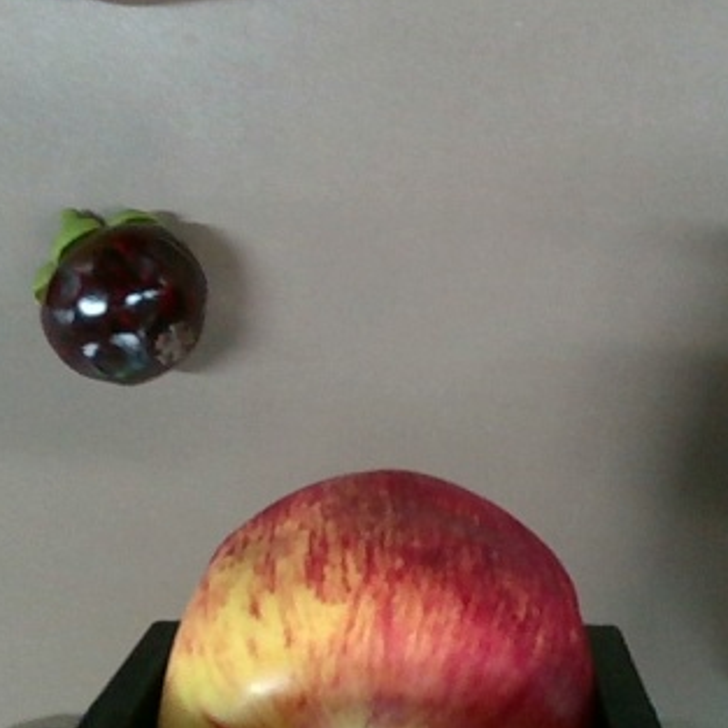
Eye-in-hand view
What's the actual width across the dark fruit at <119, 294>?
5.9 cm

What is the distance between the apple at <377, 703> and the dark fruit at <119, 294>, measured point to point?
23.1 cm

